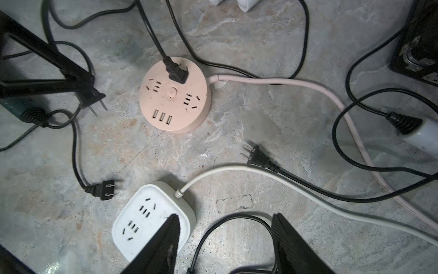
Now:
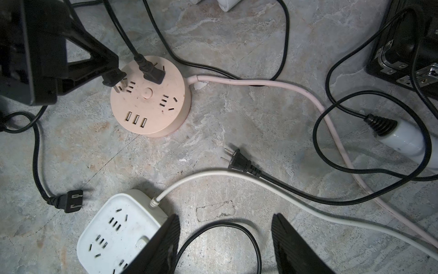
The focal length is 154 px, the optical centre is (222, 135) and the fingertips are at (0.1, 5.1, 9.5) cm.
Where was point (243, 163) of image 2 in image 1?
[262, 159]
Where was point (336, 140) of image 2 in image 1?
[356, 138]
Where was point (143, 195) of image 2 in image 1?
[168, 187]
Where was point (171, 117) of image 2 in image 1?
[194, 114]
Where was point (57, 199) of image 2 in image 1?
[93, 188]
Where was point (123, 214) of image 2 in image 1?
[152, 202]
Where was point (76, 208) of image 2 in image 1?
[109, 196]
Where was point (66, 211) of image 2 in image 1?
[101, 198]
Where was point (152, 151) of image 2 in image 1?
[176, 146]
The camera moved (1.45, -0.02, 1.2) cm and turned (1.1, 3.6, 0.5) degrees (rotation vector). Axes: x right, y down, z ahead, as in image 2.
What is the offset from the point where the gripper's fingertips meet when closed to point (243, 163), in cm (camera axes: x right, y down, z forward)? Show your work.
Same point in image 1: (262, 159)
Lens distortion: small
Without the rotation = (262, 159) rotated by (-1.1, -3.6, -0.5) degrees = (252, 161)
Parallax in x = 252 − 243 = 9 px, too small to triangulate
Depth ≈ 21.3 cm
Right of the camera ≈ 2.9 cm
Down from the camera ≈ 3.6 cm
From the fingertips = (right, down, depth) − fingertips = (2.9, 3.6, 21.3) − (0.1, 5.1, 9.5) = (2.8, -1.5, 11.8) cm
Between the fingers? no
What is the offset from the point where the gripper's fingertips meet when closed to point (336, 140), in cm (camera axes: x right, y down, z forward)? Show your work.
Same point in image 1: (356, 138)
Lens distortion: small
Without the rotation = (356, 138) rotated by (-1.1, -3.6, -0.5) degrees = (340, 140)
Parallax in x = 340 − 336 = 4 px, too small to triangulate
Depth ≈ 22.1 cm
Right of the camera = (x − centre x) × depth / focal length = (336 − 222) × 22.1 / 154 = 16.4 cm
Down from the camera = (y − centre y) × depth / focal length = (140 − 135) × 22.1 / 154 = 0.7 cm
From the fingertips = (right, down, depth) − fingertips = (16.4, 0.7, 22.1) − (0.1, 5.1, 9.5) = (16.3, -4.4, 12.6) cm
Between the fingers? no
